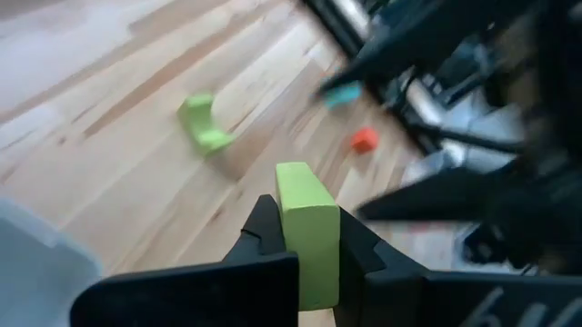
The lime green bar near (307, 231) is how far from the camera?
Answer: 7.7 cm
Is it point (271, 172) or point (77, 250) that's closer to the camera?
Answer: point (77, 250)
Which one is deeper in the image, point (29, 260) or point (242, 77)?
Answer: point (242, 77)
Estimate depth: point (422, 208).
Answer: 11.7 cm
What's the camera's distance to point (429, 180)?
Answer: 13.8 cm
Point (108, 150) — depth?
Answer: 27.3 cm
what's the real distance point (429, 180) to the lime green bar near (307, 231)
Answer: 8.7 cm
Point (108, 150) to point (77, 250), how far?
Answer: 9.1 cm
